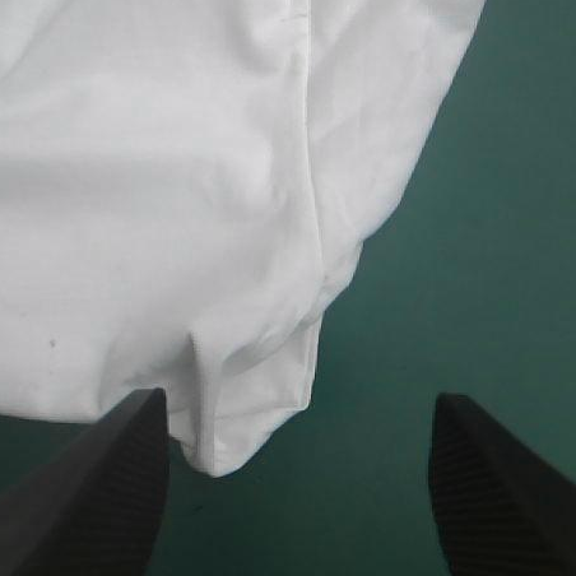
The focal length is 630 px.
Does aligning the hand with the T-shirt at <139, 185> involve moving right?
No

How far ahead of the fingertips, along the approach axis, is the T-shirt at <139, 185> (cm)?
Around 14.0cm

